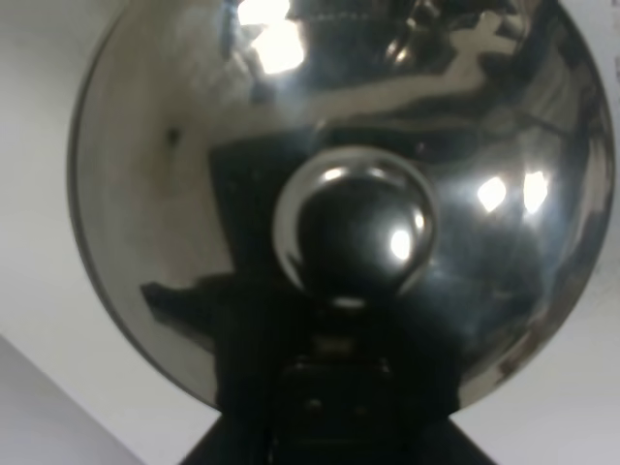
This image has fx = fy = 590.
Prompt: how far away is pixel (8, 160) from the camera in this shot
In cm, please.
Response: The camera is 27.4 centimetres from pixel (8, 160).

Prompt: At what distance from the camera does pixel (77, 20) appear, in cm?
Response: 21.3 centimetres from the camera.

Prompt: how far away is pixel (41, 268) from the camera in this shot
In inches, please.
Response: About 13.1 inches from the camera.

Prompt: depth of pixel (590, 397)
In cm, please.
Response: About 30.4 centimetres.

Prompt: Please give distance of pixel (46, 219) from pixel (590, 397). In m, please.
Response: Close to 0.291 metres.

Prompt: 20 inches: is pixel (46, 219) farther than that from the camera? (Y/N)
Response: N.

